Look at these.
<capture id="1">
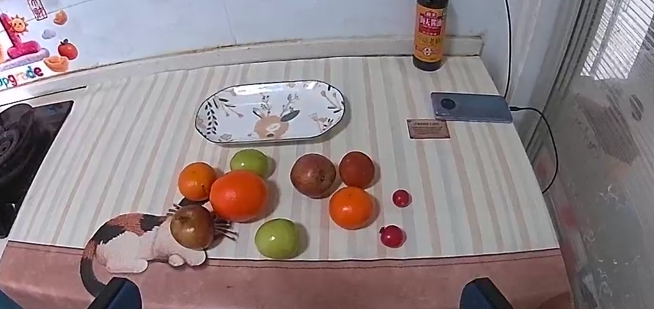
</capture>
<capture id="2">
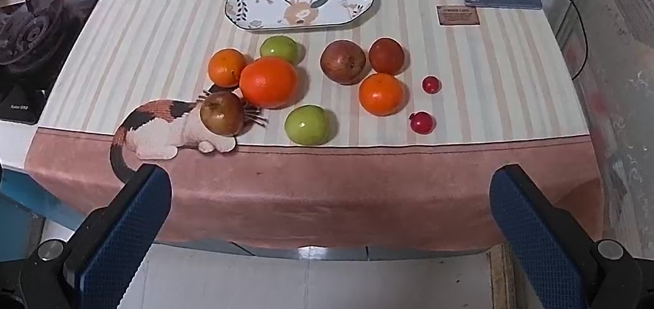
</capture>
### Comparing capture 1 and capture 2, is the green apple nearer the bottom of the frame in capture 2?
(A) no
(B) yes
(A) no

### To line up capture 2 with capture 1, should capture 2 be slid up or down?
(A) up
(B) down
(B) down

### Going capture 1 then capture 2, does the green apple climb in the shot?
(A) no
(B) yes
(B) yes

